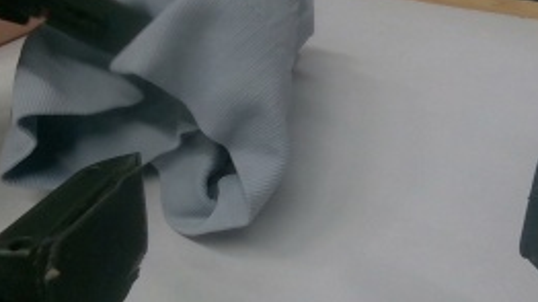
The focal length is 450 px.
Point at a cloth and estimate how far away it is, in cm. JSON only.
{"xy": [212, 107], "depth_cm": 19.7}
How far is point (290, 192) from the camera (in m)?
0.24
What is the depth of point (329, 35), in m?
0.39
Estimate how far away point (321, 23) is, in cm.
40.9
